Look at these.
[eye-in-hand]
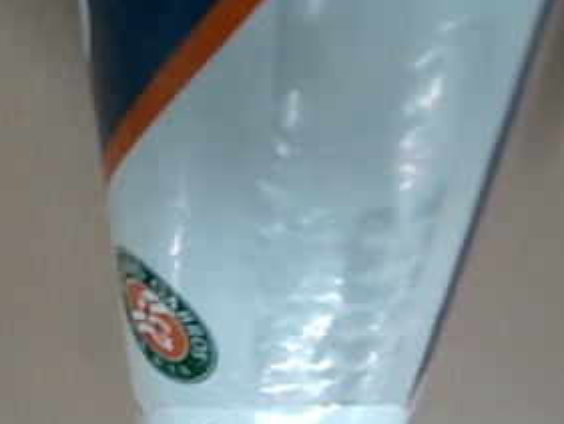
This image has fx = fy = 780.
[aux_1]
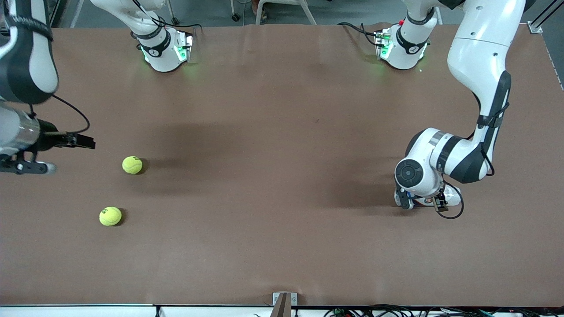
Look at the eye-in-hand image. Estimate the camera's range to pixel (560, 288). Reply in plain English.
0.227 meters or so.

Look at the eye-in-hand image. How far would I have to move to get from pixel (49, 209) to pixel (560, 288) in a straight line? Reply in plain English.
Around 0.149 meters.

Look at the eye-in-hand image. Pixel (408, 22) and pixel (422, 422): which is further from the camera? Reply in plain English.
Pixel (422, 422).

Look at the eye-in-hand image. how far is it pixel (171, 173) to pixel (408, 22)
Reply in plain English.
Straight line: 0.041 meters.

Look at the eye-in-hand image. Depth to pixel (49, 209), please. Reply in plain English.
Roughly 0.218 meters from the viewpoint.

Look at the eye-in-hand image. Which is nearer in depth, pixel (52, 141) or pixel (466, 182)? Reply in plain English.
Pixel (466, 182), I think.

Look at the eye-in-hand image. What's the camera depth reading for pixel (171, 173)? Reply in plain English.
I'd estimate 0.114 meters.

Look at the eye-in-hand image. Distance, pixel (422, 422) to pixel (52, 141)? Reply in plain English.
About 0.165 meters, straight-line.

